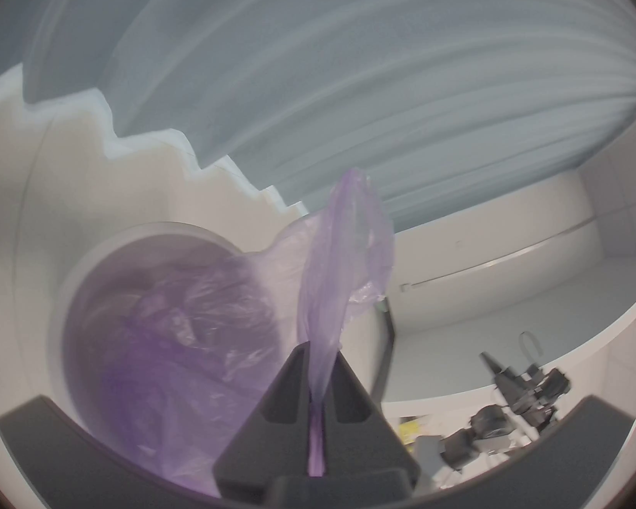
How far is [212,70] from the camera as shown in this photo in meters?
0.236

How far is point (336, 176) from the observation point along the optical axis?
2.157ft

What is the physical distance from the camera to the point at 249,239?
595mm

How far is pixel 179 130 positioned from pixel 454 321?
2.545 m

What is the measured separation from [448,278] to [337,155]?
1.895 meters

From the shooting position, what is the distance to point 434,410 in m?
0.891

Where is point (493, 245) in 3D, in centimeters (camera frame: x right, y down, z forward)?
(177.5, -6.6, 161.7)

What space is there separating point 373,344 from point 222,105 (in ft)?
5.265

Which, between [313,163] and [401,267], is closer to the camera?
[313,163]

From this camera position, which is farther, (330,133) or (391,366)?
(391,366)

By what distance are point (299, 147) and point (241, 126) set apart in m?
0.188

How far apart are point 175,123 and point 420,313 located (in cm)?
235.3

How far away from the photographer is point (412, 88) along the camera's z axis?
353 mm

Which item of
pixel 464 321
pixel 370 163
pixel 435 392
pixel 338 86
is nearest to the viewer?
pixel 338 86

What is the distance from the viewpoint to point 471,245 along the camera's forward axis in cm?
170.3

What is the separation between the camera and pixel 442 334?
1751mm

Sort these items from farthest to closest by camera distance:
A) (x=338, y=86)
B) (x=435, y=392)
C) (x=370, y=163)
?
(x=435, y=392) → (x=370, y=163) → (x=338, y=86)

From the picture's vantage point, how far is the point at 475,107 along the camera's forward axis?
0.412m

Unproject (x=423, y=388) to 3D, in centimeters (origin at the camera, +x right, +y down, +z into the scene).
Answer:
(65.5, 83.1, 102.0)

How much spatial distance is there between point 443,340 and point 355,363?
45.46 inches

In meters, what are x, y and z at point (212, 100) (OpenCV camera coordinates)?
(-0.208, -0.302, 0.296)

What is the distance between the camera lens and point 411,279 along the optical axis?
1949 millimetres

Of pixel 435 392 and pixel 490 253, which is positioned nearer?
pixel 435 392
